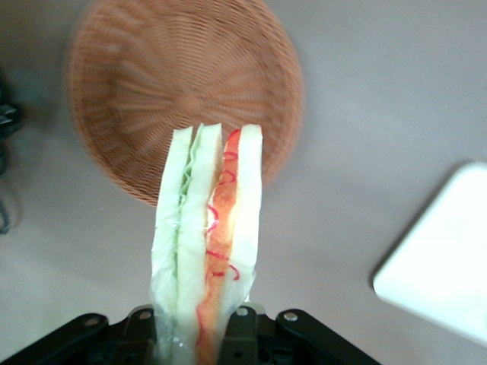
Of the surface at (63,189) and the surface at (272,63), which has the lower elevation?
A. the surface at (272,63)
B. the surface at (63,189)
B
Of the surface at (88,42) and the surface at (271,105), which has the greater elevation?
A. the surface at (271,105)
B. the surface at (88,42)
B
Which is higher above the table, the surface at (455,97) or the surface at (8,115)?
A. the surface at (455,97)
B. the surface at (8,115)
B
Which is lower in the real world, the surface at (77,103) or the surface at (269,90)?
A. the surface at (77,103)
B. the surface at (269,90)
B
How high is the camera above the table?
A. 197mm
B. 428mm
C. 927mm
B
